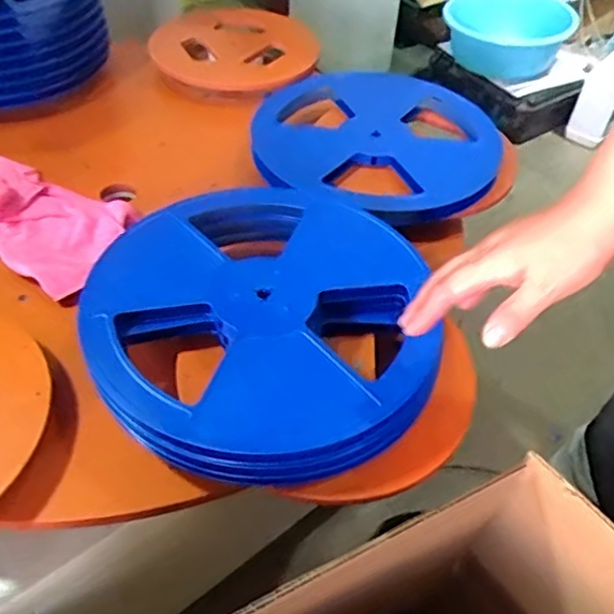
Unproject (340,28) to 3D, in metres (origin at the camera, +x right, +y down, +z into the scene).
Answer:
(0.087, -0.715, 1.653)

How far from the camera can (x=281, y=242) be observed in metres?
0.73

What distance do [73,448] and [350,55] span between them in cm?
147.7

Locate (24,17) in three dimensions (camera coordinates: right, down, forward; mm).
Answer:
(-365, -374, 832)

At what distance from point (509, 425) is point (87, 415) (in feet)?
2.96

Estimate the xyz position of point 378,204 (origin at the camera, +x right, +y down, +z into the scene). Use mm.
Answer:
(83, -119, 750)

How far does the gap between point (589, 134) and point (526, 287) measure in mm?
1531

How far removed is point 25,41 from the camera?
0.85 meters

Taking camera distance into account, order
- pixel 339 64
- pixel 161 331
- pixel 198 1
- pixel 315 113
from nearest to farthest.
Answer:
pixel 161 331, pixel 315 113, pixel 339 64, pixel 198 1

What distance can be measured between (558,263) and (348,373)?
205mm

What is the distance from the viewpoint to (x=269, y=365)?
54.6cm

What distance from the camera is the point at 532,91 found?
67.81 inches

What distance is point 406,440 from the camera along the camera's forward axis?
55.0 centimetres

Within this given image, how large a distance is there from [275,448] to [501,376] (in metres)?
0.86

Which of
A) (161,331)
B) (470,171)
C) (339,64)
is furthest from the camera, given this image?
(339,64)

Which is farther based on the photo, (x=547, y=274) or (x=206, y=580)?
(x=206, y=580)

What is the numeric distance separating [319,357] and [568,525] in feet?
0.88

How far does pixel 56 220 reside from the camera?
0.76 m

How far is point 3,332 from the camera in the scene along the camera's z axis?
25.04 inches

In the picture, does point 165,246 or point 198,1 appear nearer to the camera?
point 165,246

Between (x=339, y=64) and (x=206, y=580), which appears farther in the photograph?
(x=339, y=64)

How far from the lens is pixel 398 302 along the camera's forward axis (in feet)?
2.06

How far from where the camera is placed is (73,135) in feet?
3.23
